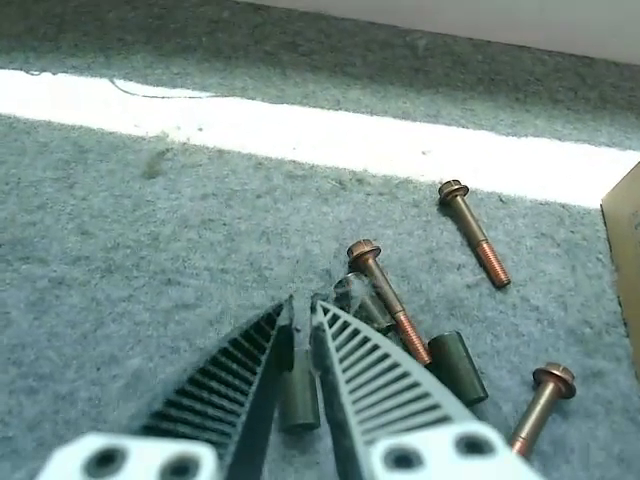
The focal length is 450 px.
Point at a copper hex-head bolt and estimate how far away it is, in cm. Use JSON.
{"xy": [452, 192], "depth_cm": 28.6}
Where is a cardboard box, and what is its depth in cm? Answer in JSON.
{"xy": [621, 204], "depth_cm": 29.9}
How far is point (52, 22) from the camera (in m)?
0.346
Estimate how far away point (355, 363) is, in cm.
10.2
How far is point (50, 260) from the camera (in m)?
0.231
